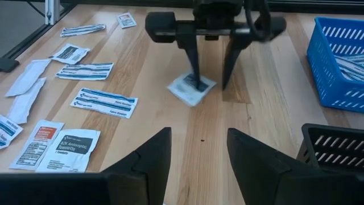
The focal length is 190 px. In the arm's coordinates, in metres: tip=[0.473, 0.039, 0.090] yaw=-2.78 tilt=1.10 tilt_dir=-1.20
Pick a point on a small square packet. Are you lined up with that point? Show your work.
Small square packet: pixel (67, 149)
Spot straight below the gripper: (194, 189)
Gap right in the image ≈ -0.144 m
Gap up in the image ≈ 0.041 m
Image right, in the arm's axes = (cos(yaw), sin(yaw)) = (cos(-2.78), sin(-2.78)) = (-0.935, -0.354)
Image up, in the arm's axes = (-sin(yaw), cos(yaw)) = (0.354, -0.935)
Move = gap right · image right + gap up · image up = -0.144 · (-0.935, -0.354) + 0.041 · (0.354, -0.935) = (0.149, 0.013) m
New position = tip + move = (0.473, 0.039) + (0.149, 0.013) = (0.622, 0.052) m
Distance to move = √(0.149² + 0.013²) = 0.150 m
Lined up (within 0.02 m)? 0.150 ≥ 0.02, so no
